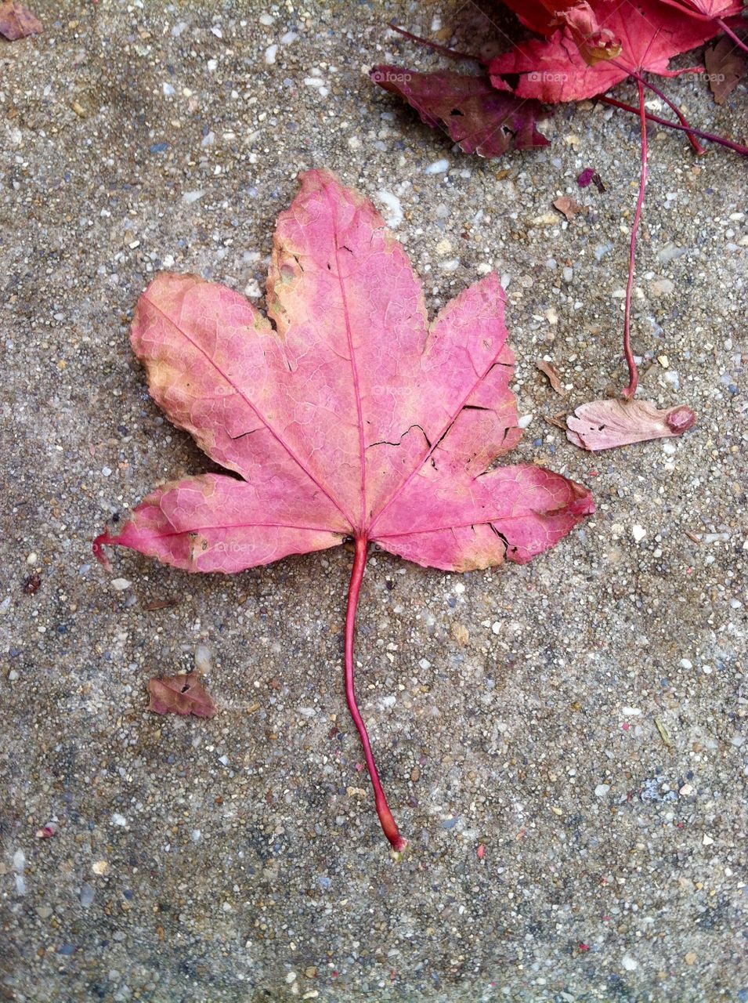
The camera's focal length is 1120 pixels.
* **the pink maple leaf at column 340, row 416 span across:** 8.8 centimeters
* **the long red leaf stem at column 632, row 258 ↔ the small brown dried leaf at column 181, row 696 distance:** 13.2 centimeters
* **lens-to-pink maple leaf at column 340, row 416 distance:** 21.4 centimeters
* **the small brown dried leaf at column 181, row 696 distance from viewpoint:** 23.0 centimeters
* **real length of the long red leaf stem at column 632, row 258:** 6.6 centimeters
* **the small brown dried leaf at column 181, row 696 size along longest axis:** 1.4 centimeters
